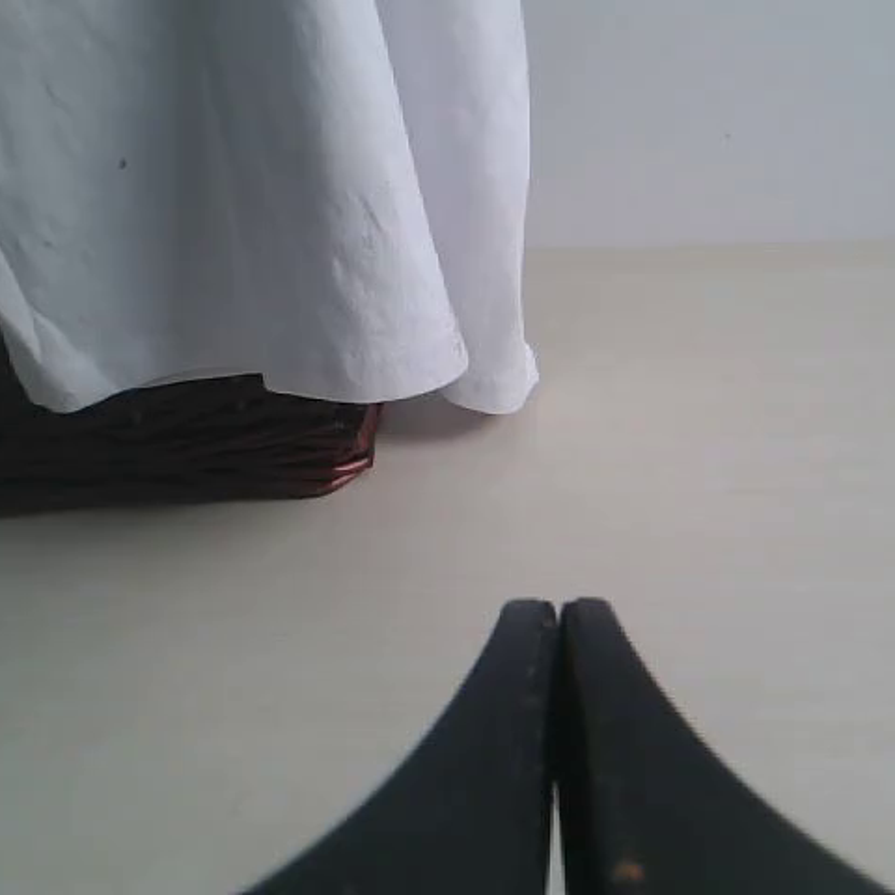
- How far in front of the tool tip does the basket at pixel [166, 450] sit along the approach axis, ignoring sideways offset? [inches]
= 11.6
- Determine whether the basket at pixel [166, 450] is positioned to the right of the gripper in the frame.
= nope
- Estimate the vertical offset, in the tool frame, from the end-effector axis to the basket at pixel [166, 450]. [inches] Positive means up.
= -3.7
